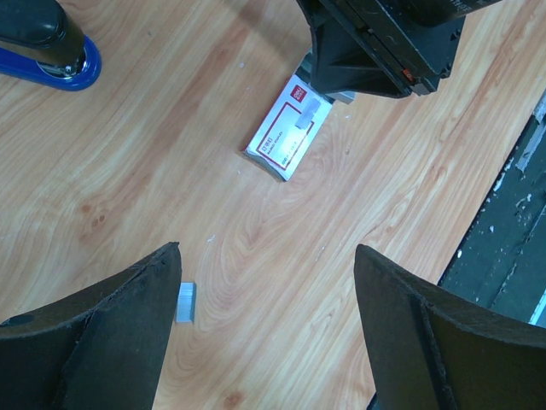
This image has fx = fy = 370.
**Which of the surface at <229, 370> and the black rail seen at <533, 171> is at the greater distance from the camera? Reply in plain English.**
That would be the black rail seen at <533, 171>.

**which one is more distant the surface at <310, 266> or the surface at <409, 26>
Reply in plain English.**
I think the surface at <310, 266>.

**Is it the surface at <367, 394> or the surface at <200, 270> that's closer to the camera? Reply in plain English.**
The nearer one is the surface at <200, 270>.

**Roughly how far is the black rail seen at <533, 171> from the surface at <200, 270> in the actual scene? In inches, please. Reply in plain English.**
Around 13.2 in.

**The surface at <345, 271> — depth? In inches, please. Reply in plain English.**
The surface at <345, 271> sits about 12.0 in away.

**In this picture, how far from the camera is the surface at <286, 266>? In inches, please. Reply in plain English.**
Roughly 11.3 in from the viewpoint.

